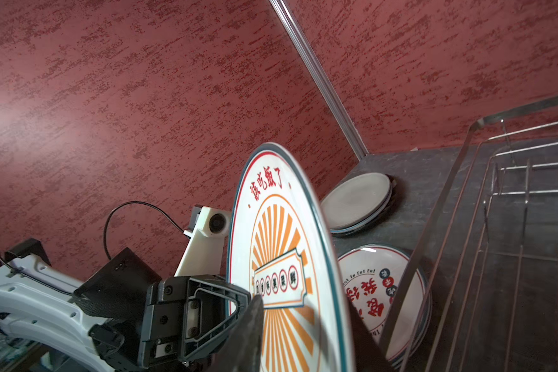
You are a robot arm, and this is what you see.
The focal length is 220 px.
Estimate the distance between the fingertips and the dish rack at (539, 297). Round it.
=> 31 cm
